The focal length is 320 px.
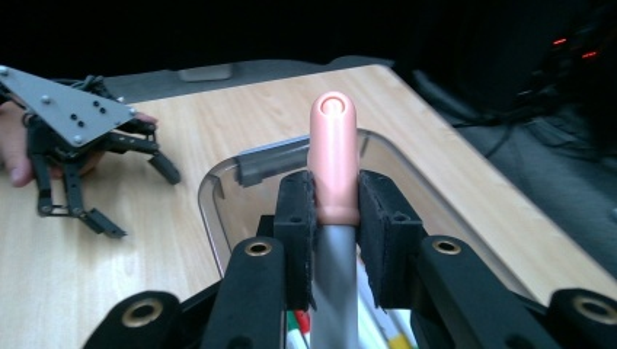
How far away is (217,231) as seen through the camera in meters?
0.196

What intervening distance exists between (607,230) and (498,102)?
68.4 cm

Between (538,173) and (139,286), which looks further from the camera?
(538,173)

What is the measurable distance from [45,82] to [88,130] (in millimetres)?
44

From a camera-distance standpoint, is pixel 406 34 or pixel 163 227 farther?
pixel 406 34

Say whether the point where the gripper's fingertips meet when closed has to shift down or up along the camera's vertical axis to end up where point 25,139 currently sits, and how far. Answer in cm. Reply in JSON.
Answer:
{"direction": "up", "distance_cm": 3.8}

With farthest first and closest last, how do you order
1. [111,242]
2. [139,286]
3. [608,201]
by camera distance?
[608,201] > [111,242] > [139,286]

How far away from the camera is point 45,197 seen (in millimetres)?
275

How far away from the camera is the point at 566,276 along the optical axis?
1.157 ft

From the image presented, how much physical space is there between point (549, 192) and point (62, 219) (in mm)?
1675

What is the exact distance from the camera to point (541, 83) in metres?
1.549

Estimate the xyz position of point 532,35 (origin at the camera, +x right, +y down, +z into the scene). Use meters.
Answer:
(0.921, -0.572, 1.290)

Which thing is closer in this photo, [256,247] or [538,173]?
[256,247]

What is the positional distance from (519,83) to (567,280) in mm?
1360

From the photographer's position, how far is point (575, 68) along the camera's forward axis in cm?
158.2

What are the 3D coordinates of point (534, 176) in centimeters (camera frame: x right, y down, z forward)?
(103.2, 0.9, 142.9)

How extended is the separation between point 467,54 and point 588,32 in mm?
570

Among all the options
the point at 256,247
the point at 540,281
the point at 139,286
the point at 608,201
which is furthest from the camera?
the point at 608,201

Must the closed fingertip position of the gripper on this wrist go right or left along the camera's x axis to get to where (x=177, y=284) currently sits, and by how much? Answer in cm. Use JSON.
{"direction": "left", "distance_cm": 13.2}

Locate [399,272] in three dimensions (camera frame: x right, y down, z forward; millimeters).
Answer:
(21, 23, 74)

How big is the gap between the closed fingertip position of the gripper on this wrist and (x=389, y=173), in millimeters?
170

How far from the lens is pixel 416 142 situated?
0.472m

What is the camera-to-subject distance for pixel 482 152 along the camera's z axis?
1.496 m

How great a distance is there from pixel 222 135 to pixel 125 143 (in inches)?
5.10

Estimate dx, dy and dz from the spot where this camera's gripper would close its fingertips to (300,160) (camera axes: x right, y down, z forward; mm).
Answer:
(-15, -18, 155)

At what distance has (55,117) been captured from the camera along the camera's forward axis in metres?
0.242

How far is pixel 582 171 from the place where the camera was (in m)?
1.487
